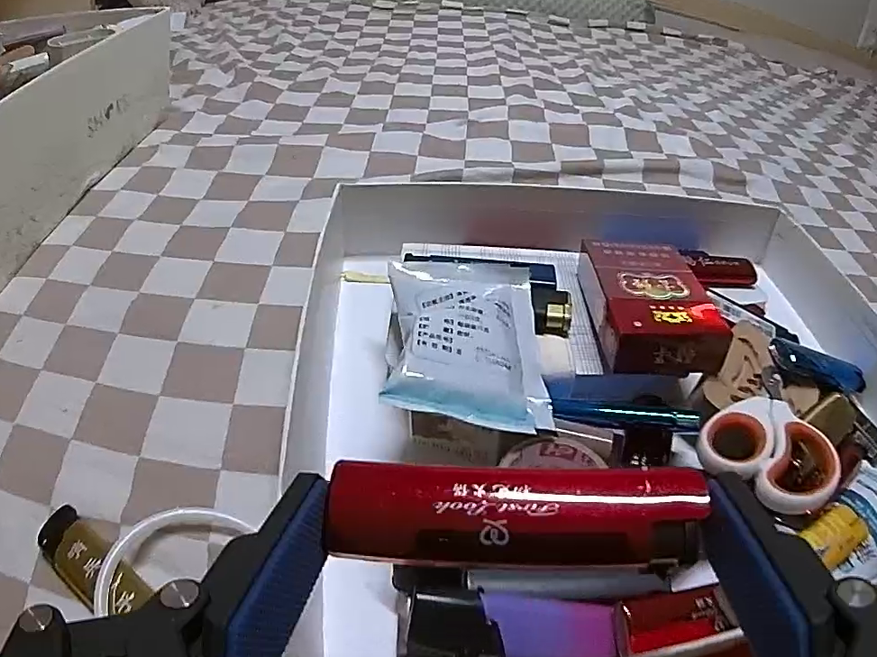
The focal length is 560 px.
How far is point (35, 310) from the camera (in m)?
0.240
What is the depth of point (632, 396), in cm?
24.6
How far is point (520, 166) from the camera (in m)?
0.429
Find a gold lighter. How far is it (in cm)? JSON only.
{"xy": [90, 569], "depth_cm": 14.5}
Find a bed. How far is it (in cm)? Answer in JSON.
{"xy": [428, 95], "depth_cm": 54.1}
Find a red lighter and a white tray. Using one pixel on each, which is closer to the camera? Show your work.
Red lighter: at (518, 515), depth ≈ 10.0 cm
White tray: at (775, 231), depth ≈ 37.6 cm
Compare the depths: 10.0 < 37.6
Closer to the camera: red lighter
